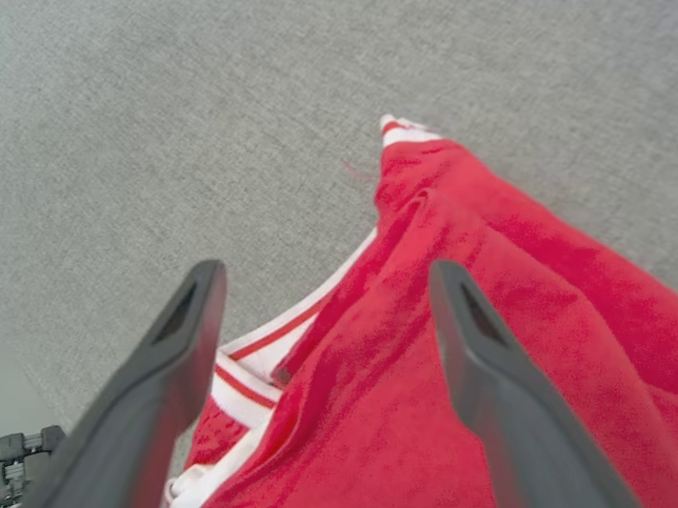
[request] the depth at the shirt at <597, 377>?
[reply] 0.131 m
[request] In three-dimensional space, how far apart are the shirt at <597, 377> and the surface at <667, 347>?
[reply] 0.031 m
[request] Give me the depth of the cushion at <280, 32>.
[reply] 0.250 m
